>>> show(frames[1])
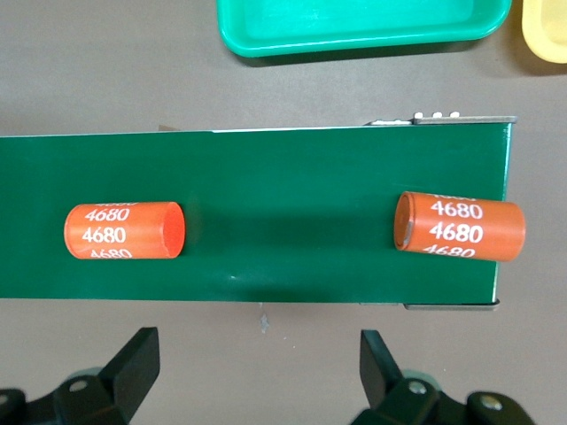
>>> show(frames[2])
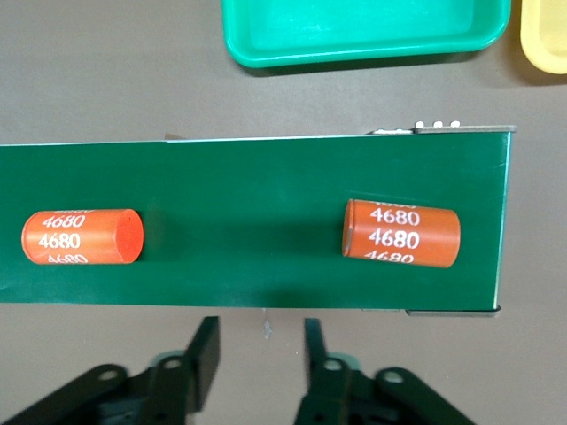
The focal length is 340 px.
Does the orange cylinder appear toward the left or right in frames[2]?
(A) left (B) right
(A)

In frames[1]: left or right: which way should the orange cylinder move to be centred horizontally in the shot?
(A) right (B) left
(B)

